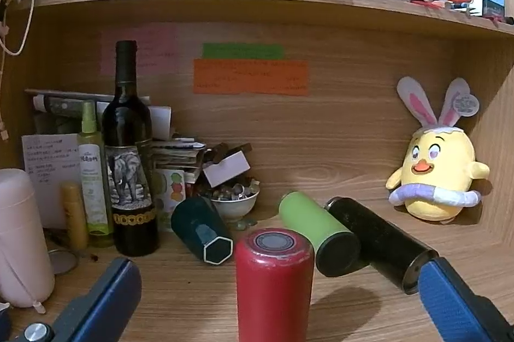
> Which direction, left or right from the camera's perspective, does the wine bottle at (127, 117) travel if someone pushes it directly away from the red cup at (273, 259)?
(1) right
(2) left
2
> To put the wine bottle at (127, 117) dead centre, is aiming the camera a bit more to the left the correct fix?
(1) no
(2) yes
2
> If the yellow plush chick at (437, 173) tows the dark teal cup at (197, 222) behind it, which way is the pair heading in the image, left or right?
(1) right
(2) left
1
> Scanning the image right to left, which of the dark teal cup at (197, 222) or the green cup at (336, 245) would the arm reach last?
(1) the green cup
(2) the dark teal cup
2
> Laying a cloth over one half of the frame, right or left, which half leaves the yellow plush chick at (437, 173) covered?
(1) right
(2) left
1
